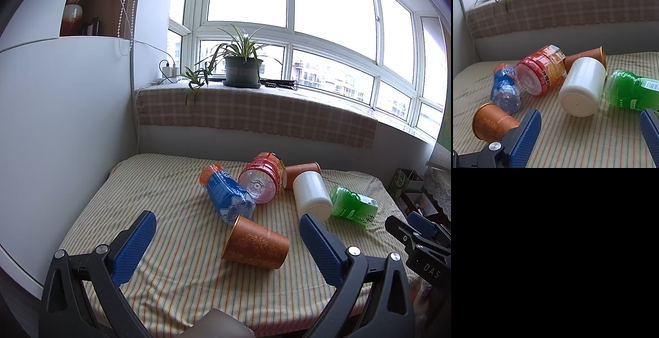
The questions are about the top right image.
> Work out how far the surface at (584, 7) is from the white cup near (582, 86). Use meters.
0.331 meters
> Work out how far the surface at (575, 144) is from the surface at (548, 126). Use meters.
0.065 meters
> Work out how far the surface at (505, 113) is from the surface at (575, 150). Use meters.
0.127 meters
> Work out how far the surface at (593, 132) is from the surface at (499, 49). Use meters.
0.554 meters
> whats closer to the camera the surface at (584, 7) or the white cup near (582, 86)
The white cup near (582, 86)
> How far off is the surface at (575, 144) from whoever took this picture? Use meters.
0.266 meters
